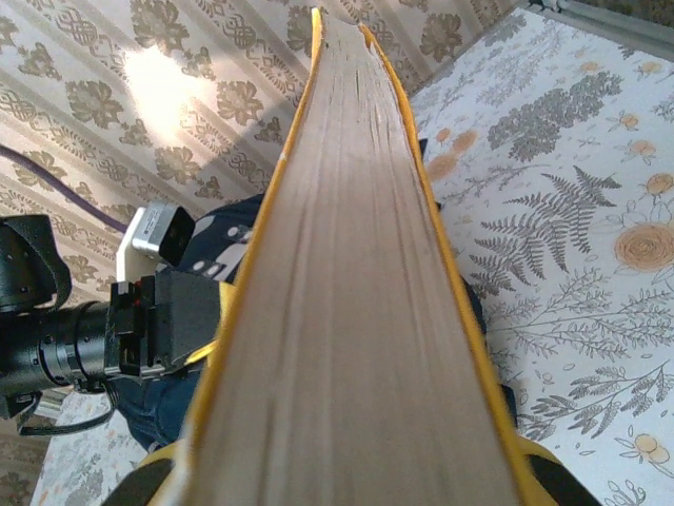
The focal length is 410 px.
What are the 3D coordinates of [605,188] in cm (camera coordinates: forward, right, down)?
(34.7, 22.6, -5.5)

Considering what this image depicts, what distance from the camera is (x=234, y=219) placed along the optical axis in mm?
541

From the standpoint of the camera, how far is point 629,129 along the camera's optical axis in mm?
359

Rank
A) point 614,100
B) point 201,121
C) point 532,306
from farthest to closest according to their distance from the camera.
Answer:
point 201,121, point 614,100, point 532,306

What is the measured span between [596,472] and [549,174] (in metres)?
0.25

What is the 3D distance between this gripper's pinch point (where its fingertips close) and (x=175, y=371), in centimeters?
21.0

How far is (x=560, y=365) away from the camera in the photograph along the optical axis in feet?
0.98

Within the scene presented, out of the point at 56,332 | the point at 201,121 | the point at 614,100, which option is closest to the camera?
the point at 56,332

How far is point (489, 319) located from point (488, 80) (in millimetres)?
326

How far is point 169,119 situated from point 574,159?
527mm

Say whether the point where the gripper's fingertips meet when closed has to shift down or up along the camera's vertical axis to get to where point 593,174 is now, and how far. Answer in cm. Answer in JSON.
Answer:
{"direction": "up", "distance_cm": 10.5}

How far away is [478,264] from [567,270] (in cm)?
7.8

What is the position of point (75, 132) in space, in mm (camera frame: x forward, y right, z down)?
(580, -377, -171)

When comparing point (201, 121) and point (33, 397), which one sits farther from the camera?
point (201, 121)

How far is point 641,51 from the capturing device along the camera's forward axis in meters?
0.39

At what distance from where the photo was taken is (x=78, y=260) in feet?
2.34

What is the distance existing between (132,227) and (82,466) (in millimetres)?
587

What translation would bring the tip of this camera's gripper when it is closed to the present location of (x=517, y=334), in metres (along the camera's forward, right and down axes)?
(0.237, 0.142, 0.031)

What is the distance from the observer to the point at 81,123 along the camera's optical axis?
575mm

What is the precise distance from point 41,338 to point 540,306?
1.195ft

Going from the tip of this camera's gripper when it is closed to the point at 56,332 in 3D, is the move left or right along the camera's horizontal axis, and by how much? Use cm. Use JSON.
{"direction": "left", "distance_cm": 18.8}

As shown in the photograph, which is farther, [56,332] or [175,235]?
[175,235]

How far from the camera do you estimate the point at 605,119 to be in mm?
380

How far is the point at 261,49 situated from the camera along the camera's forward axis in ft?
1.85

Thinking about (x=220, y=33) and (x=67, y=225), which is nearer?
(x=220, y=33)

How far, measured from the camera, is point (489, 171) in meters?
0.44

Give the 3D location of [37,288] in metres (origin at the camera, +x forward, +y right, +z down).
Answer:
(0.273, -0.203, 0.024)
